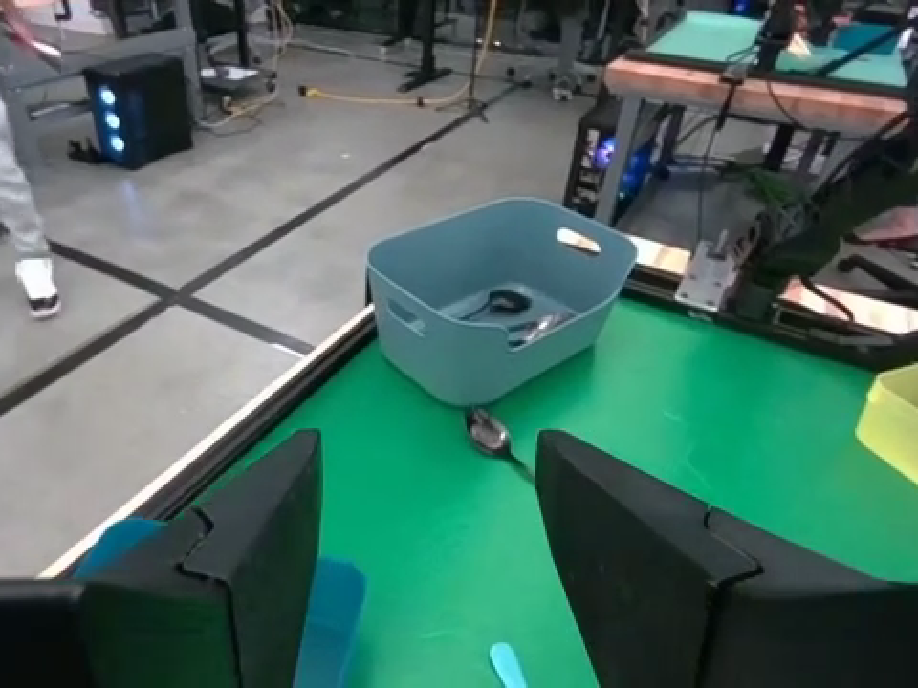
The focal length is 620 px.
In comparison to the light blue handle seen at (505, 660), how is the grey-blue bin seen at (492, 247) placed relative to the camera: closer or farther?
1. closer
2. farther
2. farther
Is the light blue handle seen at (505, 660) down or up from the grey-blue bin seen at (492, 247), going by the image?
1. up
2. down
2. down
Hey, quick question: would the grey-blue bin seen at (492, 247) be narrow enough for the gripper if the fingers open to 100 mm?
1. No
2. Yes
1. No
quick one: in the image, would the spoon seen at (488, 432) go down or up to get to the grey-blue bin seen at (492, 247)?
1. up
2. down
1. up
